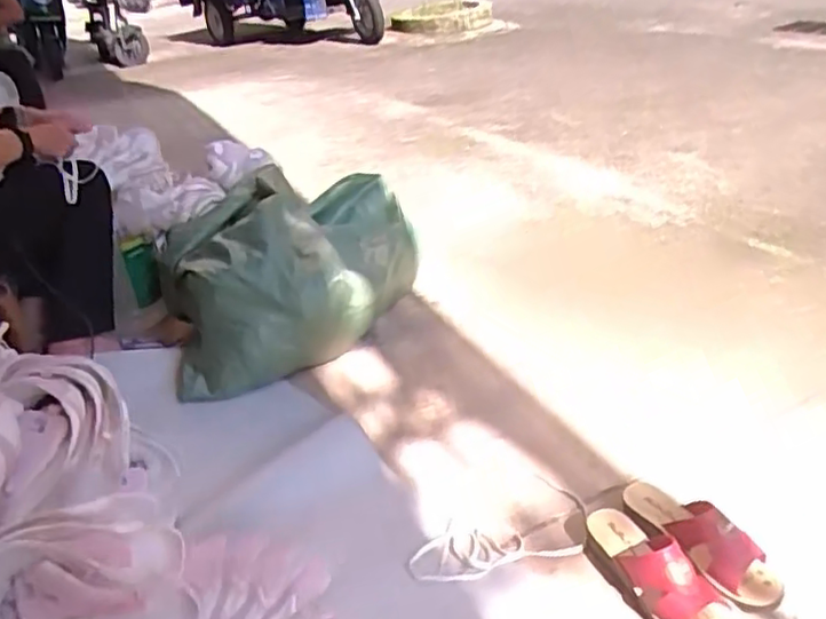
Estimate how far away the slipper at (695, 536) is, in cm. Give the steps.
Edges: (637, 480), (778, 605)
Physical span across the view ≈ 24.8 cm
Span in pixels = sqrt((778 - 637)^2 + (605 - 480)^2) = 188 px
Focal length ≈ 710 px
Distance = focal length * physical span / span in pixels = 710 * 24.8 / 188 = 93.7 cm
